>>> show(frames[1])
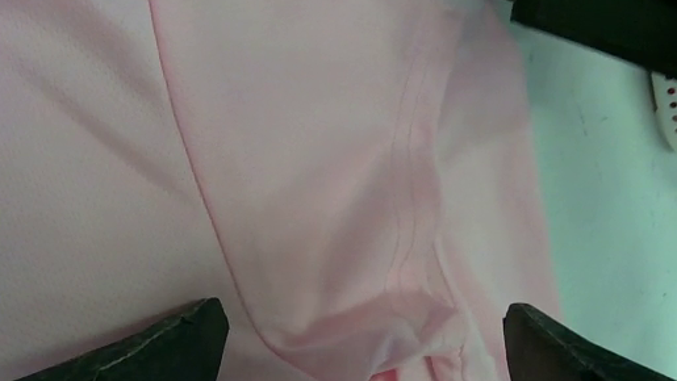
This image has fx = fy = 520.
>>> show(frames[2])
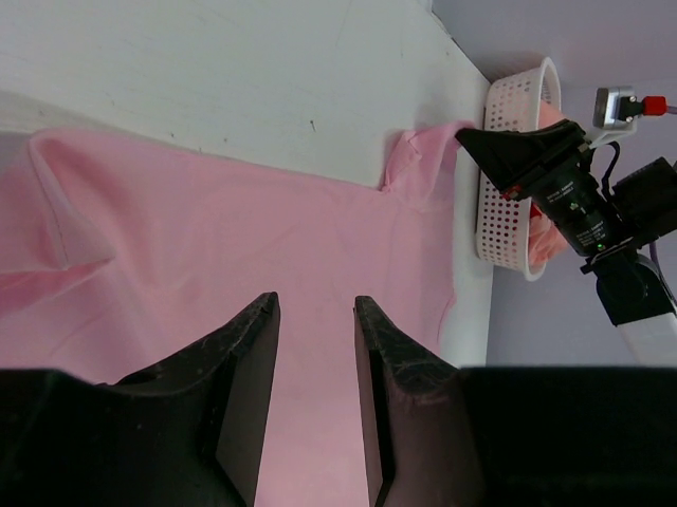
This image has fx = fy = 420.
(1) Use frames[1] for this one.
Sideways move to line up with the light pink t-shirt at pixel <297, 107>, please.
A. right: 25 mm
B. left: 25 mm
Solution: B.
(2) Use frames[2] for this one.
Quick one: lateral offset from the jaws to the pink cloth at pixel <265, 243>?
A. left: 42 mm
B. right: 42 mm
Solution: A.
